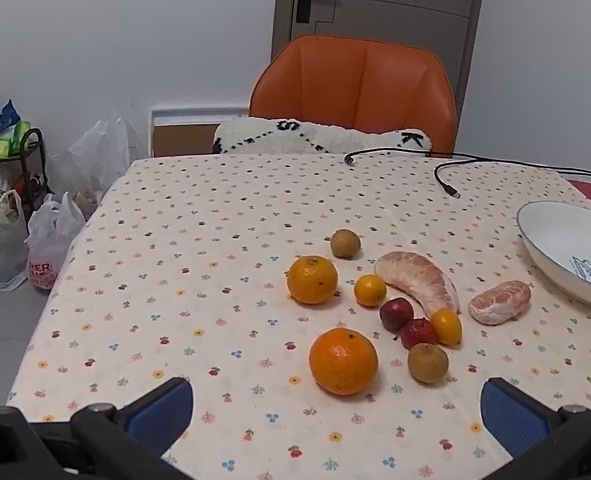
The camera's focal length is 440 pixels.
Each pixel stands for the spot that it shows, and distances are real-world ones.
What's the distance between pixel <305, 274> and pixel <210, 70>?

About 158.6 centimeters

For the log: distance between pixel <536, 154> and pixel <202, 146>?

About 128.5 centimeters

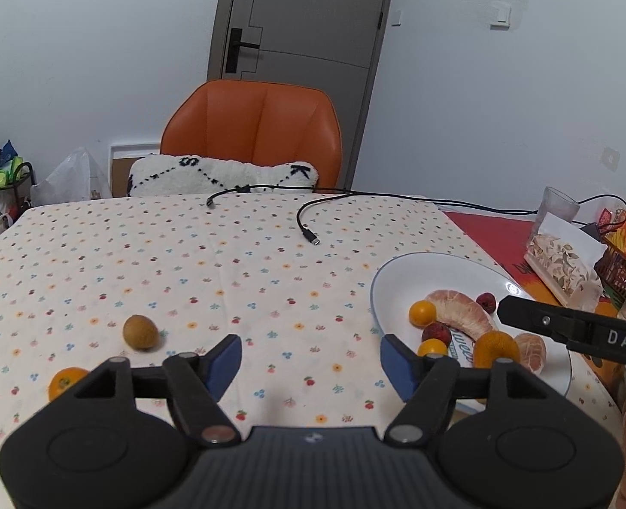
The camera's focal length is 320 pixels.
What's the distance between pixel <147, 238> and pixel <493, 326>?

About 38.3 centimeters

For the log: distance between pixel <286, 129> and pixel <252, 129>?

About 9.5 centimeters

